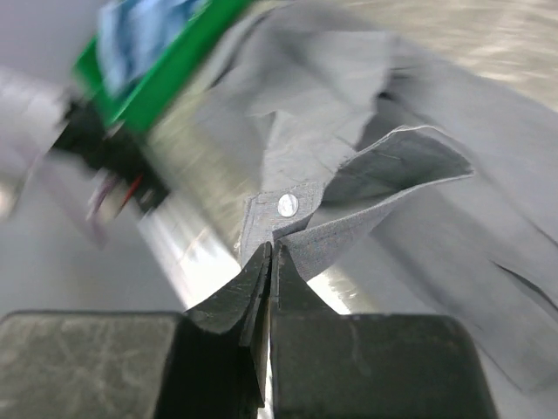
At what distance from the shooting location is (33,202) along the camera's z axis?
0.70m

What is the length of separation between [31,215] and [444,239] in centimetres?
76.5

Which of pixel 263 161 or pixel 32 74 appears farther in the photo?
pixel 32 74

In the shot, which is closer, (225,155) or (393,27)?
(393,27)

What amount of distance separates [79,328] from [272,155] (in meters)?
0.43

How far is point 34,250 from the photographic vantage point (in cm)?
65.6

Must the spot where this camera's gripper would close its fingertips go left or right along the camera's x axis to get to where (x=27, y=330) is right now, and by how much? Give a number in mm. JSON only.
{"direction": "left", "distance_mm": 20}

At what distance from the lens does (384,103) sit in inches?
15.60

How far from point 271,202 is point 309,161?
271mm

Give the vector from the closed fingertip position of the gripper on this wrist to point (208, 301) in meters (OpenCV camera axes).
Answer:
(-0.013, 0.004, -0.066)

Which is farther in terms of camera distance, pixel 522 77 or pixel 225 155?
pixel 225 155

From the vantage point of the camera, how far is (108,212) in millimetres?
583

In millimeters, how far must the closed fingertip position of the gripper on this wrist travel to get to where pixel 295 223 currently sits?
15

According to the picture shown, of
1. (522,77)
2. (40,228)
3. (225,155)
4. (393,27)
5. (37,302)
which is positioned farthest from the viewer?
(40,228)

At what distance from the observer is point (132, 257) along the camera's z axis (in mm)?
526

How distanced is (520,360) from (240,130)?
1.363 feet

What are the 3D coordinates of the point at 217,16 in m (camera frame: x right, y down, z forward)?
(-0.113, -0.317, 0.562)

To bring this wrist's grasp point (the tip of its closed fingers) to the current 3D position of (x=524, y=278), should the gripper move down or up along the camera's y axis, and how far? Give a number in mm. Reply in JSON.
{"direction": "down", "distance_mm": 44}

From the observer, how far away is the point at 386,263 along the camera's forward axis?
354 millimetres

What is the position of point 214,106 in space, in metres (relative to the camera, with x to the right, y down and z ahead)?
(-0.113, -0.159, 0.537)

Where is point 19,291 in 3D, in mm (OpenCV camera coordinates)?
(-504, 159, 641)

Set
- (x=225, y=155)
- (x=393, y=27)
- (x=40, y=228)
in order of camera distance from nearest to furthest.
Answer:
(x=393, y=27) < (x=225, y=155) < (x=40, y=228)

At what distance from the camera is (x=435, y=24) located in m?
0.40

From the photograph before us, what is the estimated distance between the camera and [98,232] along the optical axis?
1.904 ft

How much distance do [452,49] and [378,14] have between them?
0.12 metres

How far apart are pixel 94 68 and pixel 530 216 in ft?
2.56

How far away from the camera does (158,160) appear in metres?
0.56
